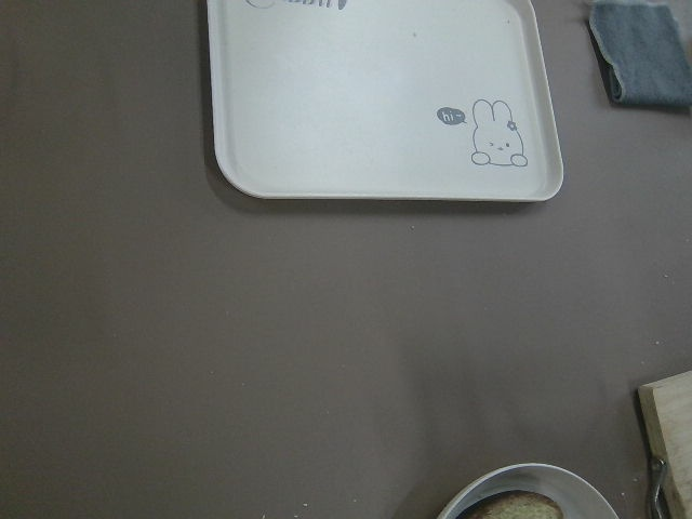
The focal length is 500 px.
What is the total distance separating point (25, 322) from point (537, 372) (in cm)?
37.4

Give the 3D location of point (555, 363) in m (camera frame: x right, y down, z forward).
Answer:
(0.176, 0.086, 0.425)

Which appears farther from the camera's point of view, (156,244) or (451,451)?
(451,451)

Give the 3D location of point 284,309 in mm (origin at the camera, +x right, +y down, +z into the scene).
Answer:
(-43, 33, 354)

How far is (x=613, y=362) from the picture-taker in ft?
1.466

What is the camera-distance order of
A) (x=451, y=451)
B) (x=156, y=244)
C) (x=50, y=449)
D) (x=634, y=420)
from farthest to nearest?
1. (x=634, y=420)
2. (x=451, y=451)
3. (x=156, y=244)
4. (x=50, y=449)

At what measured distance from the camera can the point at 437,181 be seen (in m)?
0.418

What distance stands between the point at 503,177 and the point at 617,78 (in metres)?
0.189

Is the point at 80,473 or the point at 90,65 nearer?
the point at 80,473

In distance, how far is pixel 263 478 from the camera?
1.072 ft

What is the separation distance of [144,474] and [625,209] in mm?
472

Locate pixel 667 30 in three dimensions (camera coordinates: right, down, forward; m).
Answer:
(0.358, -0.259, 0.557)

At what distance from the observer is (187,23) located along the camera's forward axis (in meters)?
0.371

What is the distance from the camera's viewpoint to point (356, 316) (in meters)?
0.372

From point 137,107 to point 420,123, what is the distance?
220 millimetres

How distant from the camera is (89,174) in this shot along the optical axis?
0.327 meters

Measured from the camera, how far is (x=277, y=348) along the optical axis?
0.347 metres

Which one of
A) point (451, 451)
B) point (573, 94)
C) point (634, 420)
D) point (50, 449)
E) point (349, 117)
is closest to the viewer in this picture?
point (50, 449)

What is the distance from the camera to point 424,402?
1.236ft

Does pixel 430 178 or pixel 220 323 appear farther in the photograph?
pixel 430 178

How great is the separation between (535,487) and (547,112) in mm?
326

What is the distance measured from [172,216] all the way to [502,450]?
302mm

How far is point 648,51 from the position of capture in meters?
0.537
